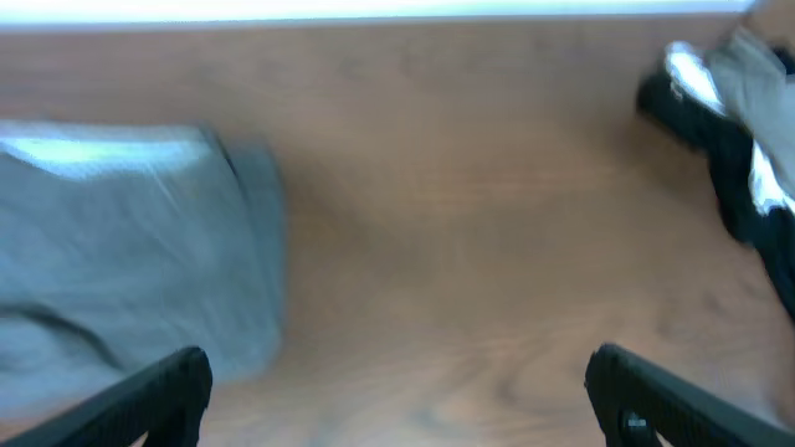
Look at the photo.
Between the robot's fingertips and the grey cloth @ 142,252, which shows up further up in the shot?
The grey cloth @ 142,252.
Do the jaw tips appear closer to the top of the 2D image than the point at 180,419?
Yes.
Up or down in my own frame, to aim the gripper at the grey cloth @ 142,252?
Down.
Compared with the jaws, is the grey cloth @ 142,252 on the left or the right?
Left.
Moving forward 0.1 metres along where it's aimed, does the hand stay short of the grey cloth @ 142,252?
Yes.
